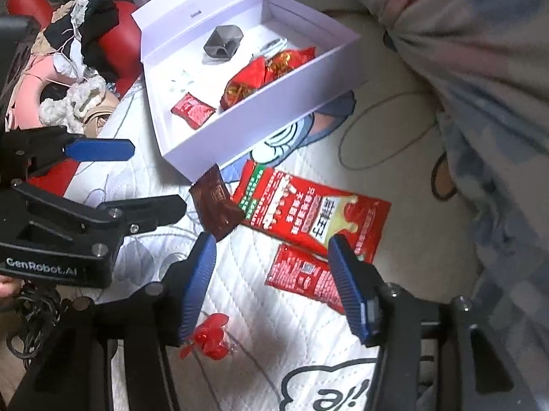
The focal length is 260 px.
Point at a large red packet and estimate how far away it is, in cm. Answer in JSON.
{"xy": [297, 210], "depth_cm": 21.0}
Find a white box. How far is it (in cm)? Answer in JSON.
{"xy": [177, 22], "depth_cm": 37.3}
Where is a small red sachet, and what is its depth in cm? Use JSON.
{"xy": [297, 271], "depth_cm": 19.1}
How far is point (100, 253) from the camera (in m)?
0.079
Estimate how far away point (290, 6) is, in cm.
30.4
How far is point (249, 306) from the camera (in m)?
0.192
